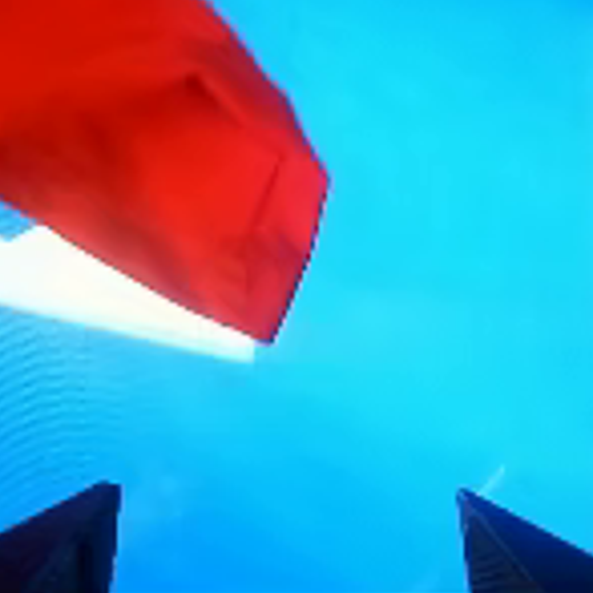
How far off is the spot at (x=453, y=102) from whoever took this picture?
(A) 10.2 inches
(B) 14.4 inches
A
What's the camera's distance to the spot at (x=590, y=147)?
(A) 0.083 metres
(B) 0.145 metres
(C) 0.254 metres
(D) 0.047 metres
C
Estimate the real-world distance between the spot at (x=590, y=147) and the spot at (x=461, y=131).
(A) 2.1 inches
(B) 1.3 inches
B
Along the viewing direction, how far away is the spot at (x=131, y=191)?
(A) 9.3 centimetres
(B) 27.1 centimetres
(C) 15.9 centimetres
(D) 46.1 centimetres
B
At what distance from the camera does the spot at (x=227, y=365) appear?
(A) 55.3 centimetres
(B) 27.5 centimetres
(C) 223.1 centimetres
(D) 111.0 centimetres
B
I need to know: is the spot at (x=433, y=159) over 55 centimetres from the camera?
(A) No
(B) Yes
A
